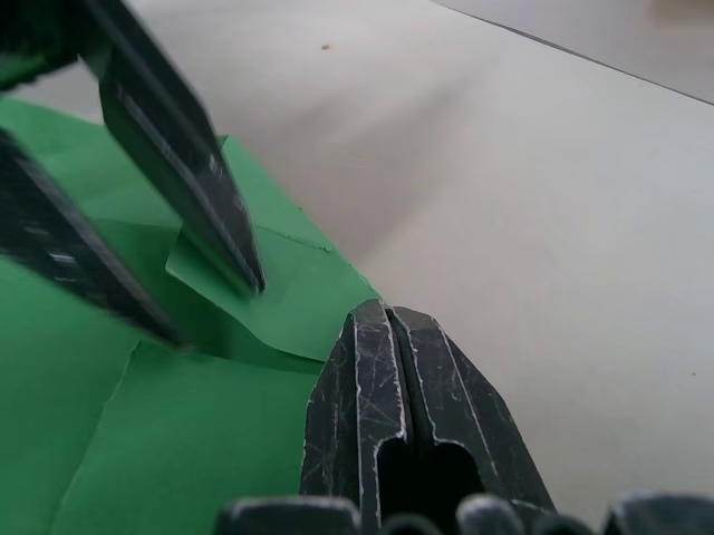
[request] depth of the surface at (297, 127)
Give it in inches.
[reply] Estimated at 6.1 in.
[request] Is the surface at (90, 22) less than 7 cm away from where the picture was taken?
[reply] No
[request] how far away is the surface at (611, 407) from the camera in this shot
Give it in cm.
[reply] Its depth is about 9.7 cm.
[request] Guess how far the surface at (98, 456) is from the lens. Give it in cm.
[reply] Around 8.9 cm.
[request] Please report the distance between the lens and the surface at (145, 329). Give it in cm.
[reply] 8.8 cm.
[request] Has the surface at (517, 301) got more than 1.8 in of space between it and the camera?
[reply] Yes
